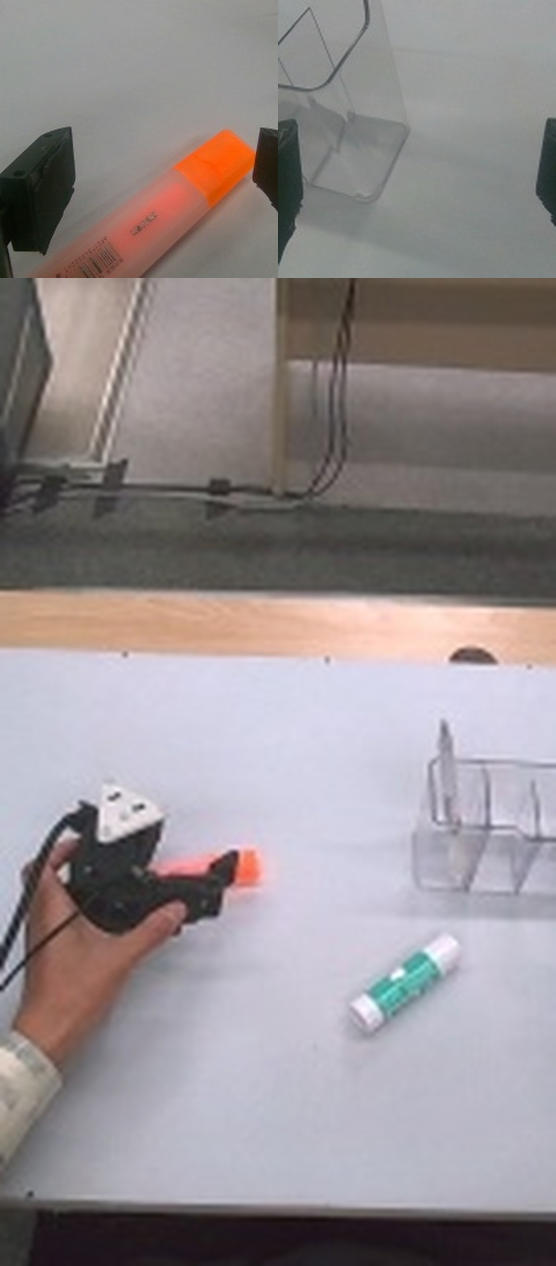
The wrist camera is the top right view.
the depth at pixel (322, 228) (m)? Answer in JSON.
Answer: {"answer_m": 0.193}
Depth check: which is nearer the camera, pixel (543, 77) or pixel (317, 139)? Answer in JSON.
Answer: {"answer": "pixel (317, 139)"}
Depth reading at pixel (499, 168) (m)? Answer in JSON.
Answer: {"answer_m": 0.203}
Depth order question: does pixel (432, 123) come after pixel (469, 218) going away from the camera? Answer in JSON.
Answer: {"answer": true}
Could you estimate how far pixel (357, 124) is from the camera (m)? Answer in JSON.
Answer: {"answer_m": 0.162}
Distance of pixel (469, 218) relative to pixel (357, 124) (m)? Answer in JSON.
Answer: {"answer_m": 0.075}
Pixel (499, 168) to pixel (543, 77), how far (m)? Answer in JSON.
Answer: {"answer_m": 0.077}
